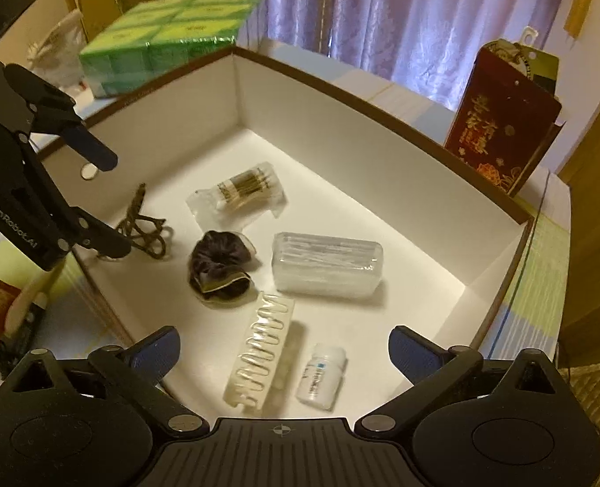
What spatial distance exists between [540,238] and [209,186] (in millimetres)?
405

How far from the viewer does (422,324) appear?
0.898ft

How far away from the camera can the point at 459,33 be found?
969 millimetres

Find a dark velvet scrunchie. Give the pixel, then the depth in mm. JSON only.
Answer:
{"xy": [218, 268], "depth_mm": 252}

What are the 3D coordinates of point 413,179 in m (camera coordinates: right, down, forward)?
(0.098, -0.054, 0.267)

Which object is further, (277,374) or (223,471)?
(277,374)

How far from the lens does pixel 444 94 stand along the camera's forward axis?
1.21 m

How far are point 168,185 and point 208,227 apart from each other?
3.40 inches

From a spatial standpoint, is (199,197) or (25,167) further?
(199,197)

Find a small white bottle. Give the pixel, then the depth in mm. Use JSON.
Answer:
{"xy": [321, 374], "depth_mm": 223}

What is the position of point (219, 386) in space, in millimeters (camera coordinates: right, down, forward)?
(-62, 113, 237)

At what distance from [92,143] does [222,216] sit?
0.451ft

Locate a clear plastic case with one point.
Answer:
(326, 263)

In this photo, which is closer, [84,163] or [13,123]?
[13,123]

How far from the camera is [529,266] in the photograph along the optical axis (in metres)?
0.31

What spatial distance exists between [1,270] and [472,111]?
0.57m

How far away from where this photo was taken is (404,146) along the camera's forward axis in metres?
0.25

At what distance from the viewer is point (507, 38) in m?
0.85

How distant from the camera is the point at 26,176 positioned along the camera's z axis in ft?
0.42

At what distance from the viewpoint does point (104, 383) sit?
0.07m

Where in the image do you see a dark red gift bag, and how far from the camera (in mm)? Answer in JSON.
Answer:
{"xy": [502, 125], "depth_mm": 280}
